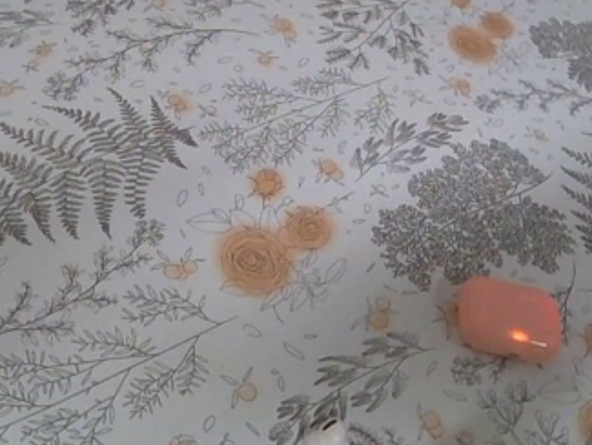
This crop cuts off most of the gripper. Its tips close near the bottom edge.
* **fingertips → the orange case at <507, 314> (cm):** 33.8
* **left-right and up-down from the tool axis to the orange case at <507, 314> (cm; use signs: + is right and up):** (14.4, -17.1)
